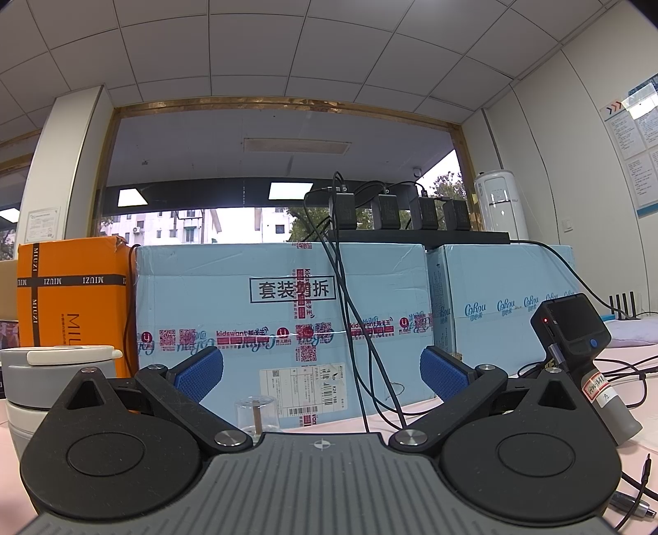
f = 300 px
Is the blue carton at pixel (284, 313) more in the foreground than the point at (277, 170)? Yes.
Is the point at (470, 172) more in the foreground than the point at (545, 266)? No.
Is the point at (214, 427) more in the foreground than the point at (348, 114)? Yes.
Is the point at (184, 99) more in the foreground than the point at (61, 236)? No.
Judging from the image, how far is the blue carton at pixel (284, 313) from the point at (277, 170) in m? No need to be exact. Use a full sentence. The 3D distance between the blue carton at pixel (284, 313) and the point at (277, 170) comes to 3.6 m.
